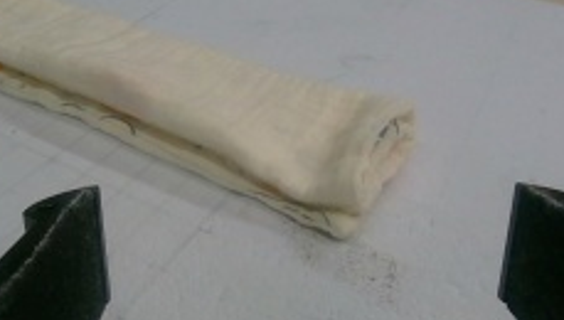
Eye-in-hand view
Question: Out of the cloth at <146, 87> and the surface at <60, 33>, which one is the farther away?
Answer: surface at <60, 33>

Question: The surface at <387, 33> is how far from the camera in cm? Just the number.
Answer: 34.1

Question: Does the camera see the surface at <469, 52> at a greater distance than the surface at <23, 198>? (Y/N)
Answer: Y

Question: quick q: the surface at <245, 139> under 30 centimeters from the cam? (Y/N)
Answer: Y

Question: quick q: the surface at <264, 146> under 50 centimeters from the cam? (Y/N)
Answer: Y

